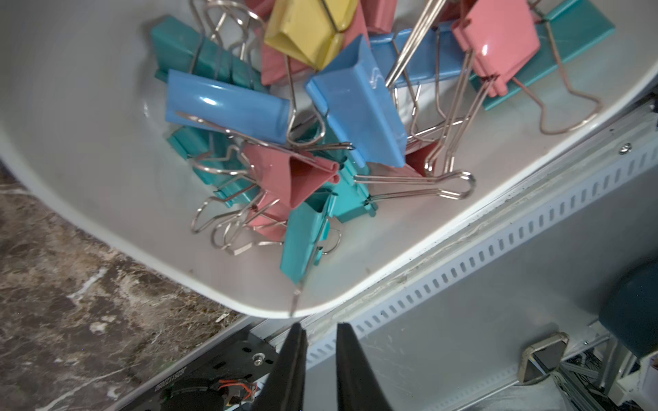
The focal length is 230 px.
### The surface at 507,194 or the surface at 533,287, farther from camera?
surface at 533,287

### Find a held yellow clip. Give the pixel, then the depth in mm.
Not in frame.

### Measure how far the surface at 278,363 and the surface at 120,159 are from each other. Measure in mm. Roughly is fine. Number only.
106

### Point to a teal clip.
304,234

